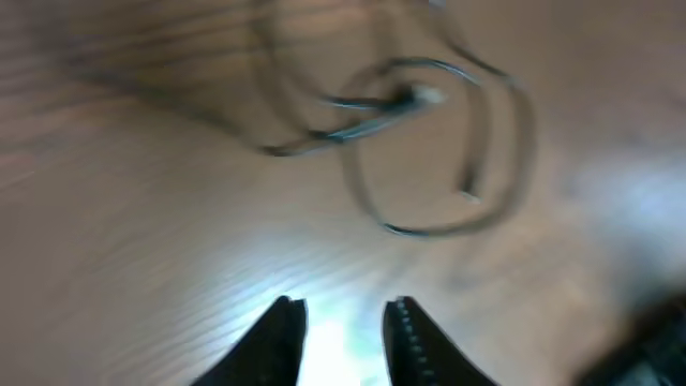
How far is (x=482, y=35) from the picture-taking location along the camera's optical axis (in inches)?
11.73

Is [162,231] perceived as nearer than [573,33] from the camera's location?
Yes

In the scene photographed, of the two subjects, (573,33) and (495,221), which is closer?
(495,221)

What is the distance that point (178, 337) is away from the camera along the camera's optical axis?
9.28 inches

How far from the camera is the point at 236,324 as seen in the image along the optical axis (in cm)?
24.6

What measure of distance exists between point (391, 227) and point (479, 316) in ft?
0.376

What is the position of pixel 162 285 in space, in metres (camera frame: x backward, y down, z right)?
(-0.233, 0.062, -0.123)

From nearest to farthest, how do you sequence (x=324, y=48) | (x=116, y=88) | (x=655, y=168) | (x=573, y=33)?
(x=116, y=88) → (x=324, y=48) → (x=573, y=33) → (x=655, y=168)

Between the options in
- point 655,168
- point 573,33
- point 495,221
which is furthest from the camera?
point 655,168

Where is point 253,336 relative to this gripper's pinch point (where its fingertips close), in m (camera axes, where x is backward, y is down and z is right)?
(0.024, -0.005, -0.018)

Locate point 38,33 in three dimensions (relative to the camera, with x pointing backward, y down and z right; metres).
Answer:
(-0.212, -0.098, -0.189)

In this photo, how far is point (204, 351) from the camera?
240 millimetres

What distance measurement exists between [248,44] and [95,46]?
0.095 m

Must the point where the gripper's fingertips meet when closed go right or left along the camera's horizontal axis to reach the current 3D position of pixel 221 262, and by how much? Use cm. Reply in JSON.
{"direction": "left", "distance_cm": 8.6}

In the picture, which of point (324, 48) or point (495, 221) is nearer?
point (324, 48)

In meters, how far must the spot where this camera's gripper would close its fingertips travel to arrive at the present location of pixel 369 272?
0.180

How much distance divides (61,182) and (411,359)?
24.3 cm

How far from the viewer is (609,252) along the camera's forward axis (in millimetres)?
339

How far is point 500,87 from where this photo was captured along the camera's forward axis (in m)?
0.303

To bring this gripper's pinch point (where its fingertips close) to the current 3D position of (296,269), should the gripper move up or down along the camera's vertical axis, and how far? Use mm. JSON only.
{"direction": "down", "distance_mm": 22}

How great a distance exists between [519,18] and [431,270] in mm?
236

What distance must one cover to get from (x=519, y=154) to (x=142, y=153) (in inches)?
11.83

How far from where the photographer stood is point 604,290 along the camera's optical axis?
1.109ft

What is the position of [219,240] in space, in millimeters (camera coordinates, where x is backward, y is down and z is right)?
(-242, 33, -88)

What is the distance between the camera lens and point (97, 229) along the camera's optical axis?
22.2cm

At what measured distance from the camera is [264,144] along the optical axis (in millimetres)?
250

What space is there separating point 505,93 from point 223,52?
9.23 inches
